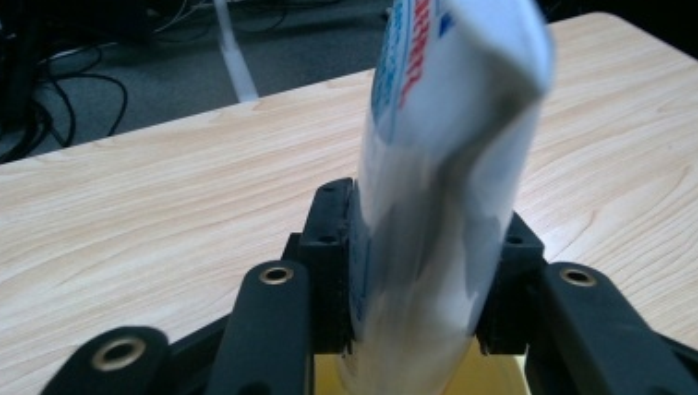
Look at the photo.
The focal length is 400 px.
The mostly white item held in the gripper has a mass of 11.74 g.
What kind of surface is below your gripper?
It is a light-coloured tabletop with a wood grain.
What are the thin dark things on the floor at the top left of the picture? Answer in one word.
Cables
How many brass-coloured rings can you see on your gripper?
There are three brass-coloured rings visible on the gripper.
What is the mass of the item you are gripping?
The item being gripped has a mass of 11.74 g.
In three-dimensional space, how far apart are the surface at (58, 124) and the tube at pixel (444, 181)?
Best guess: 62.6 in.
